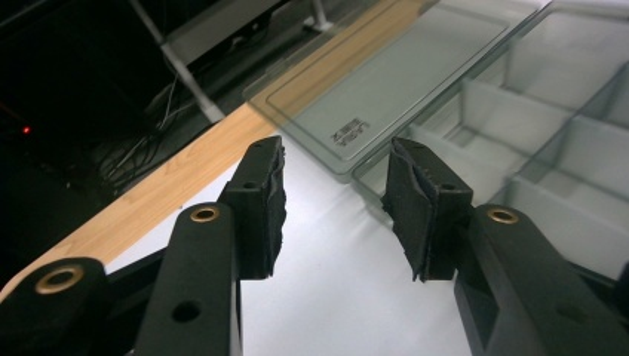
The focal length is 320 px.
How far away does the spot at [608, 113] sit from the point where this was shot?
193 mm

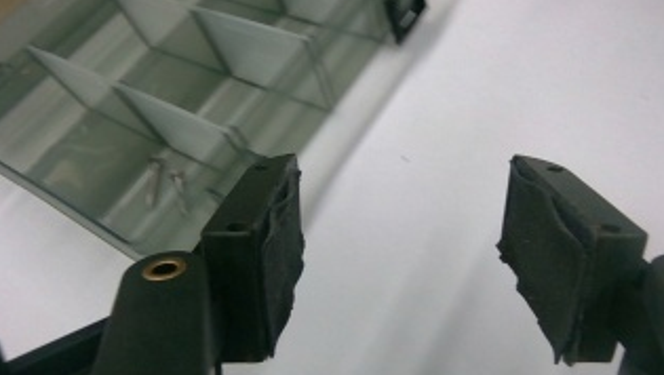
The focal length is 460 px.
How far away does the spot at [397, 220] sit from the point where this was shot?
176 mm

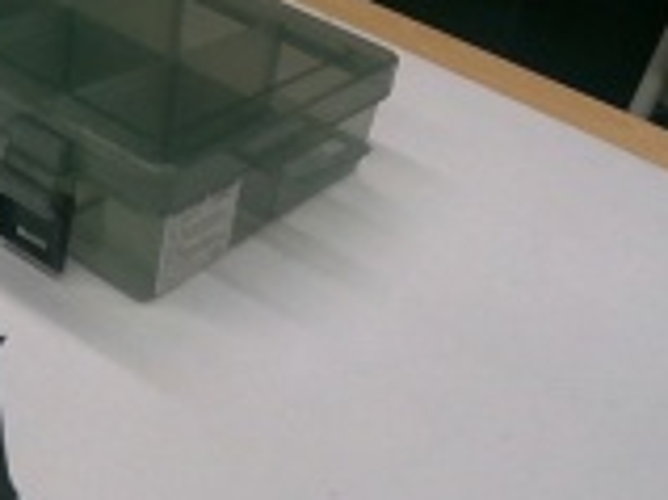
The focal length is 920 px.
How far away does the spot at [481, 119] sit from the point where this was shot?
423 mm

